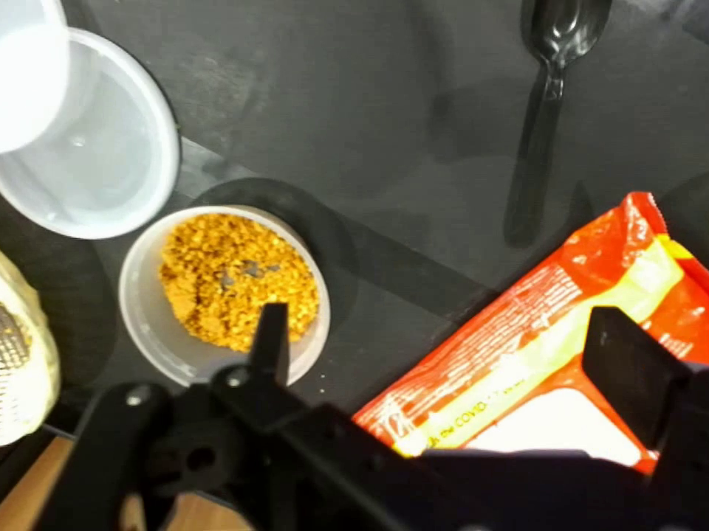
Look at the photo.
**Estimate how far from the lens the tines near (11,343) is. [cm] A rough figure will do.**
Around 33 cm

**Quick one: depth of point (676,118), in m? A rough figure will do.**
Around 0.28 m

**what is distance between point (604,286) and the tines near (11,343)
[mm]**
Around 341 mm

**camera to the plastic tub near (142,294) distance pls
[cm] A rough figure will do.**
Around 31 cm

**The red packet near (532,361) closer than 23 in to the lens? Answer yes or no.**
Yes

